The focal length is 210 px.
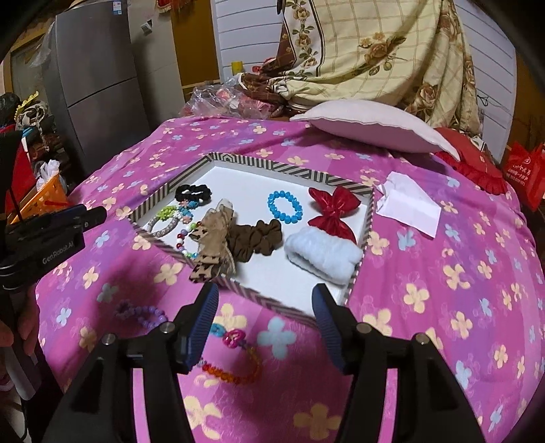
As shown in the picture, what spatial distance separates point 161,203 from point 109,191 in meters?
0.249

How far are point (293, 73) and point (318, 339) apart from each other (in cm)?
100.9

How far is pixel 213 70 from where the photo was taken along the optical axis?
981mm

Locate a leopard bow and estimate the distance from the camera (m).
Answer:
[213, 247], 0.207 m

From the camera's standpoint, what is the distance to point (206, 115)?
2.502 feet

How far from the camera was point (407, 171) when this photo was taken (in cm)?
36.9

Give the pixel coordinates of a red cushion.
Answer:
(477, 170)

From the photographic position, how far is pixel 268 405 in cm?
14.2

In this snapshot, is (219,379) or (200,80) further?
(200,80)

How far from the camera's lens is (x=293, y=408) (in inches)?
5.43

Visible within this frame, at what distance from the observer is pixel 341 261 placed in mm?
198

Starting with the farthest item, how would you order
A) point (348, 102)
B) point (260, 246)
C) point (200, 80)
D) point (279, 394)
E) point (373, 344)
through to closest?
1. point (200, 80)
2. point (348, 102)
3. point (260, 246)
4. point (279, 394)
5. point (373, 344)

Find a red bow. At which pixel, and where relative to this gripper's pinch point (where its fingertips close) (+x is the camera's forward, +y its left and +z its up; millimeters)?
[332,213], offset (148, -95, 64)

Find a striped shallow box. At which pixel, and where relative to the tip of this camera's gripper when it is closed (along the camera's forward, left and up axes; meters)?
(273, 169), offset (0.235, -0.017, 0.152)

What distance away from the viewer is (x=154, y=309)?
20.9 cm

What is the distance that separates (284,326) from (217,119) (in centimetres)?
78.8

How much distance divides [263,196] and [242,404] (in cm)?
29.7

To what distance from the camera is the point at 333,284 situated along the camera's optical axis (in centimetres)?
22.4

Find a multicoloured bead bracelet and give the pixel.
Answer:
(235, 361)

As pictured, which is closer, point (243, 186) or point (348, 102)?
point (243, 186)

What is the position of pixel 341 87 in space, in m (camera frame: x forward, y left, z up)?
(0.664, -0.327, 0.601)

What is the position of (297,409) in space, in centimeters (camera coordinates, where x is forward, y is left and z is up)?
(13.7, -3.1, -16.0)

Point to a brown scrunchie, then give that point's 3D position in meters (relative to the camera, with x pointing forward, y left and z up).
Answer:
[255, 239], at (0.253, 0.008, -0.007)
